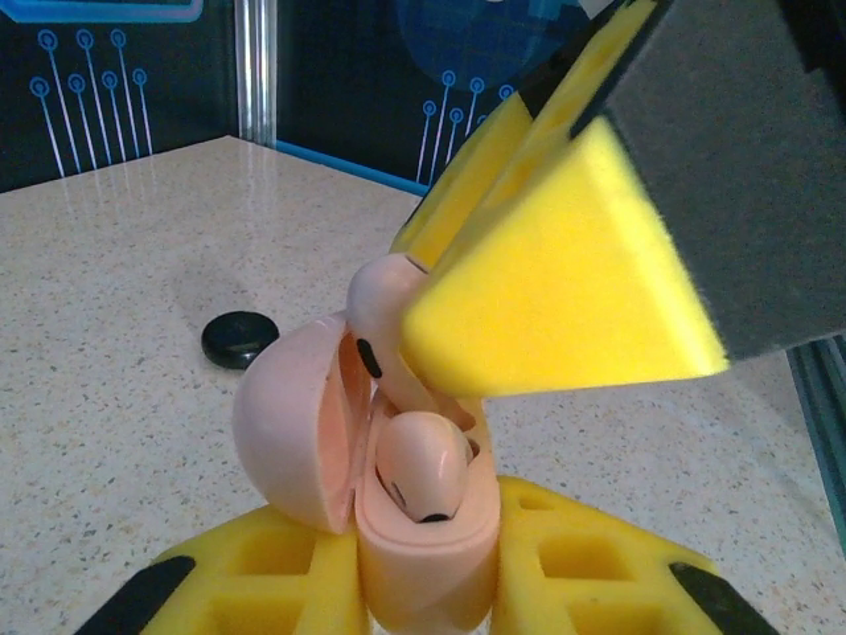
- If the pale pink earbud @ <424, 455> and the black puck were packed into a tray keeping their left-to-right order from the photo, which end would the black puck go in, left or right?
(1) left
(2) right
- (1)
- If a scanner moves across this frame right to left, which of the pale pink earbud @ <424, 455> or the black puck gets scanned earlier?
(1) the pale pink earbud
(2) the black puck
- (1)
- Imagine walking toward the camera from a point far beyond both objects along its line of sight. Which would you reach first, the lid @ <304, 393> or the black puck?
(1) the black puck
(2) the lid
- (1)
